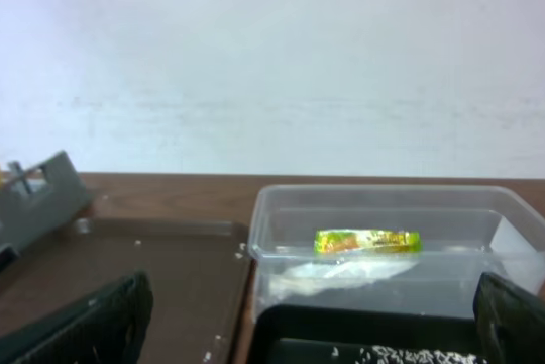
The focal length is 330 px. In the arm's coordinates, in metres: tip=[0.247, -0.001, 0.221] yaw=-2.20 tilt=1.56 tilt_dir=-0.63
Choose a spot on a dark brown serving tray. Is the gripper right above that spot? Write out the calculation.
Dark brown serving tray: pixel (192, 256)
Spot straight below the gripper: below the picture
Offset right in the picture ≈ -0.165 m
Offset up in the picture ≈ 0.288 m
Picture right, in the arm's axes = (cos(yaw), sin(yaw)) = (cos(-2.20), sin(-2.20)) = (-0.589, -0.808)
Picture up, in the arm's axes = (-sin(yaw), cos(yaw)) = (0.808, -0.589)
Move = offset right × picture right + offset up × picture up = -0.165 × (-0.589, -0.808) + 0.288 × (0.808, -0.589) = (0.330, -0.036) m
Target = tip + move = (0.247, -0.001) + (0.330, -0.036) = (0.577, -0.037) m
Length of the move = √(0.330² + (-0.036)²) = 0.332 m
Lined up (within 0.02 m)? 0.332 ≥ 0.02, so no
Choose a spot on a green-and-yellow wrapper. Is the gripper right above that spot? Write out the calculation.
Green-and-yellow wrapper: pixel (342, 241)
Spot straight below the gripper: below the picture
Offset right in the picture ≈ 0.038 m
Offset up in the picture ≈ 0.275 m
Picture right, in the arm's axes = (cos(yaw), sin(yaw)) = (cos(-2.20), sin(-2.20)) = (-0.589, -0.808)
Picture up, in the arm's axes = (-sin(yaw), cos(yaw)) = (0.808, -0.589)
Move = offset right × picture right + offset up × picture up = 0.038 × (-0.589, -0.808) + 0.275 × (0.808, -0.589) = (0.200, -0.193) m
Target = tip + move = (0.247, -0.001) + (0.200, -0.193) = (0.447, -0.194) m
Length of the move = √(0.200² + (-0.193)²) = 0.278 m
Lined up (within 0.02 m)? 0.278 ≥ 0.02, so no
